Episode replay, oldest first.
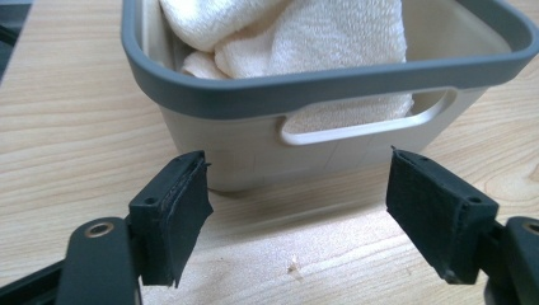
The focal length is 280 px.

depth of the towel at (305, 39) 4.9 inches
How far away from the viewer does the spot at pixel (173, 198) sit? 2.9 inches
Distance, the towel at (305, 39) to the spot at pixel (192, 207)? 3.5 inches
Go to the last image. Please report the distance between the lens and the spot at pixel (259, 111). 3.9 inches
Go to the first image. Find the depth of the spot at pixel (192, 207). 3.3 inches
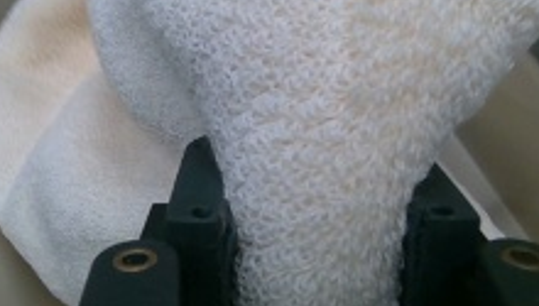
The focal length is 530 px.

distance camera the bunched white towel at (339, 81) 3.3 inches
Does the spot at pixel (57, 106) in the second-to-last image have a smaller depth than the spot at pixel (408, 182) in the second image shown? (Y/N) N
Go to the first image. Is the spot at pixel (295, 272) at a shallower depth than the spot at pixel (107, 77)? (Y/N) Y
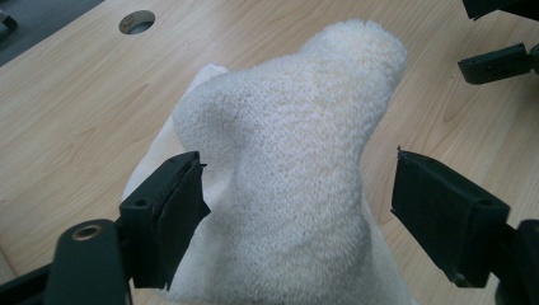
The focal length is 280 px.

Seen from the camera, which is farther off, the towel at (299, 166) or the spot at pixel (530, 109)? The spot at pixel (530, 109)
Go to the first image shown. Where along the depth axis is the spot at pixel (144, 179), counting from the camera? 6.6 inches
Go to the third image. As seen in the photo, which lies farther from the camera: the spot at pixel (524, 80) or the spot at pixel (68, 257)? The spot at pixel (524, 80)
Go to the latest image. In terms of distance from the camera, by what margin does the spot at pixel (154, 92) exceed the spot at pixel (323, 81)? 8.2 inches
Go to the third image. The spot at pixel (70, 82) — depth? 12.5 inches
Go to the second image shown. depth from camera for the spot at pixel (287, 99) 3.4 inches
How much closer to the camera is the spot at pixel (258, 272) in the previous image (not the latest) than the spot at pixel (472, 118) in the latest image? 6.3 inches
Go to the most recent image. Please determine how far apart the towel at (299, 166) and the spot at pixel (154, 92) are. 10.2 inches
